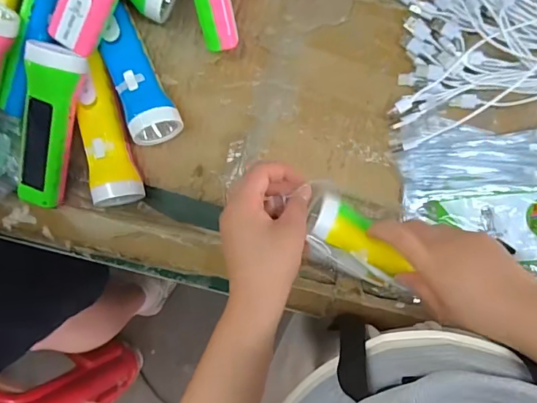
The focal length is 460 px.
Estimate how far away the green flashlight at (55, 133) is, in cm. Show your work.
Endpoints: (57, 44), (48, 208)
Real size ~ 16.5 cm
Size in pixels = sqrt((57 - 48)**2 + (208 - 44)**2) = 164 px
Distance from the camera = focal length * real size / size in pixels = 460 * 16.5 / 164 = 46.3 cm
